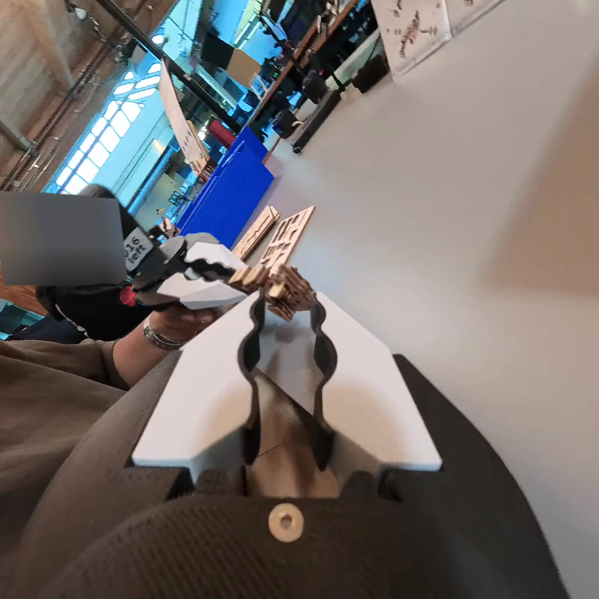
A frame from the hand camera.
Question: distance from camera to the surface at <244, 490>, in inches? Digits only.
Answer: 9.4

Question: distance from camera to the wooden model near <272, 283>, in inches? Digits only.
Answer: 7.2

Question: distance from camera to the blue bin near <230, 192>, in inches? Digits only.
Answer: 26.9

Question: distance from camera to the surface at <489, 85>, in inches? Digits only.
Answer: 10.0

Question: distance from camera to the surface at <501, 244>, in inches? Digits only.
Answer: 6.3

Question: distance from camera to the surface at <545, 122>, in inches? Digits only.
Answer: 7.3

